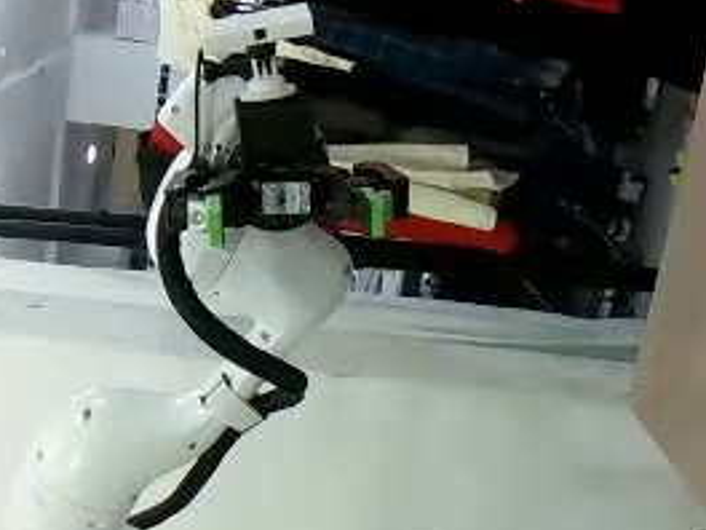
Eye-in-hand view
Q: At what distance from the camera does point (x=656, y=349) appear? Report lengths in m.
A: 0.95
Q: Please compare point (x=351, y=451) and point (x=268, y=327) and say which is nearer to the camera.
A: point (x=268, y=327)
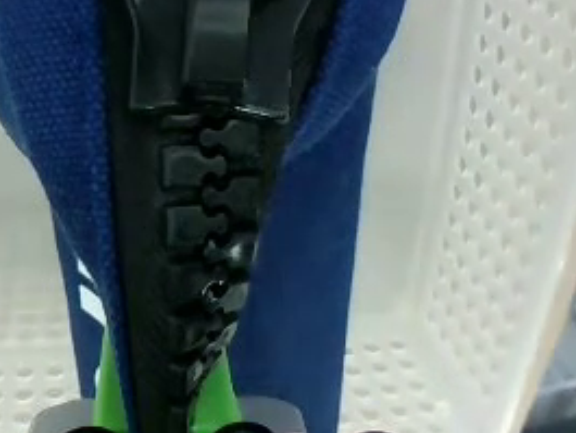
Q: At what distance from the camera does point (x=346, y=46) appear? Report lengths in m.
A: 0.10
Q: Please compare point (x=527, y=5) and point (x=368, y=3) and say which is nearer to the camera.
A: point (x=368, y=3)
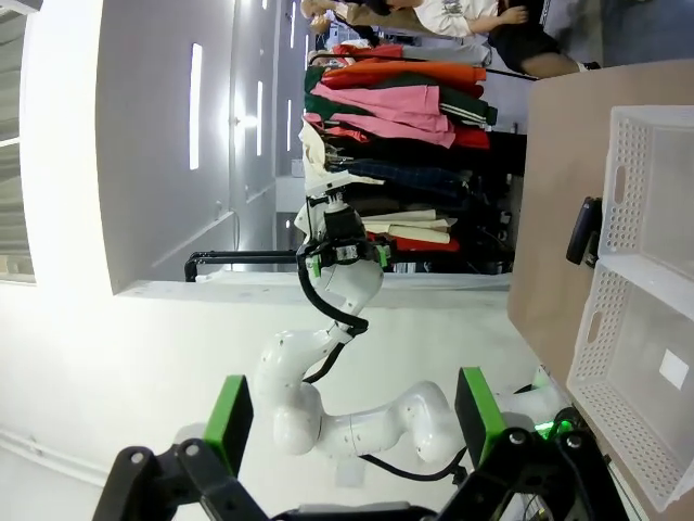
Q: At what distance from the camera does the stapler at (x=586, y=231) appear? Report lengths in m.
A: 0.55
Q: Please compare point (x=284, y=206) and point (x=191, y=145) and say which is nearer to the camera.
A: point (x=191, y=145)
